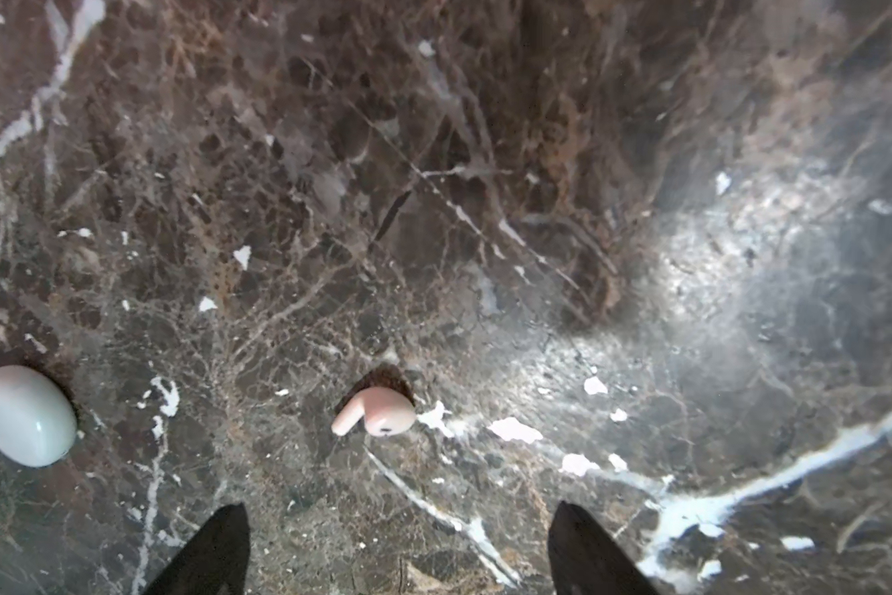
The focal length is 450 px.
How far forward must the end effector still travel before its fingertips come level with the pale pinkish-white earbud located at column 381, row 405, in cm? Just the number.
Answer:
5
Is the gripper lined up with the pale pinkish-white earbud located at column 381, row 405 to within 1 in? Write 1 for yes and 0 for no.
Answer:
1
